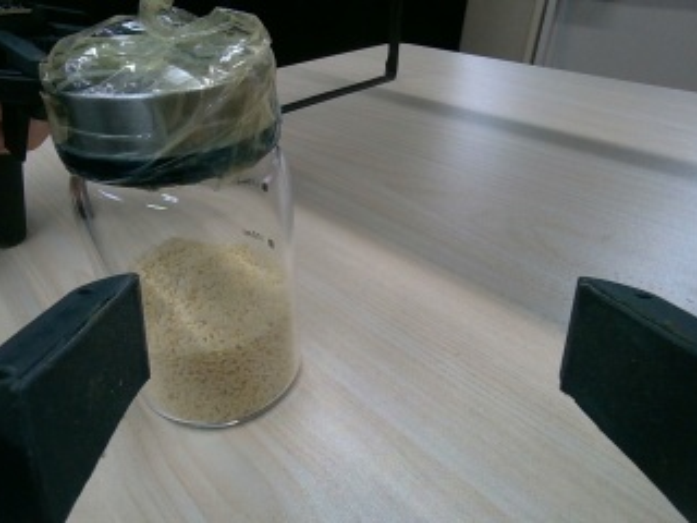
point [671, 94] vs point [658, 144] nearer ... point [658, 144]
point [549, 120] depth (cm) ... 40.1
dist point [549, 120] to point [658, 144] (cm) ... 7.8
farther from lens, point [482, 465] or point [541, 162] ... point [541, 162]
farthest of point [255, 463] and point [504, 46] ... point [504, 46]
3D dist point [541, 162] to point [482, 465] (cm) ... 24.3
